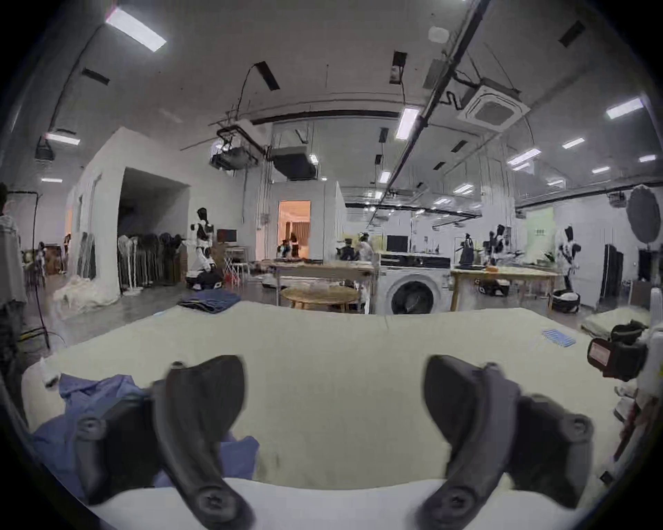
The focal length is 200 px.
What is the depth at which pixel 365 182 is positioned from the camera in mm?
8538

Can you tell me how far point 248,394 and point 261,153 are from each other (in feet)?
20.873

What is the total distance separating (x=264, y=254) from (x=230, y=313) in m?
6.004

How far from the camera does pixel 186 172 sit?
3660 millimetres

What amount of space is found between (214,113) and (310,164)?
352.1cm

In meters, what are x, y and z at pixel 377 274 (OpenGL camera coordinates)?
(0.350, -0.065, -1.462)

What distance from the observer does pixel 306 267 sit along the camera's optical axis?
157.3 centimetres

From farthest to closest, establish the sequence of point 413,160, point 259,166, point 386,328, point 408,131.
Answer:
point 413,160, point 259,166, point 408,131, point 386,328

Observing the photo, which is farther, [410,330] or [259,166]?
[259,166]

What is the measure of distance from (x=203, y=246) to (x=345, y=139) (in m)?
6.620

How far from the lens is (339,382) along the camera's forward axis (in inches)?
16.89

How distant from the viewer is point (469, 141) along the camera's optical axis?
17.785 ft

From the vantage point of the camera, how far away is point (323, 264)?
5.254 ft

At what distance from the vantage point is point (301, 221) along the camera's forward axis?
6.691 m

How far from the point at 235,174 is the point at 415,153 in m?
7.443

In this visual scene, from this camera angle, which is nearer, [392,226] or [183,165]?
[183,165]

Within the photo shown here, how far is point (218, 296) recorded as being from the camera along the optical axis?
91.7 cm

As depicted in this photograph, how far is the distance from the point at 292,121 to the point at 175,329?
7.266 m

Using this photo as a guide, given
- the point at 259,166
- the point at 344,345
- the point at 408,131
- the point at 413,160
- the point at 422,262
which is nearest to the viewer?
the point at 344,345

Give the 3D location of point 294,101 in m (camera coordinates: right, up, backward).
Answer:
(-0.977, 4.247, -3.893)

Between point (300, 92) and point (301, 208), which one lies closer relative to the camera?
point (300, 92)

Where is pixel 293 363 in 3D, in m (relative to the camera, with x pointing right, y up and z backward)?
(-0.107, -0.272, -0.499)

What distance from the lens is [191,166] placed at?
376.6 centimetres
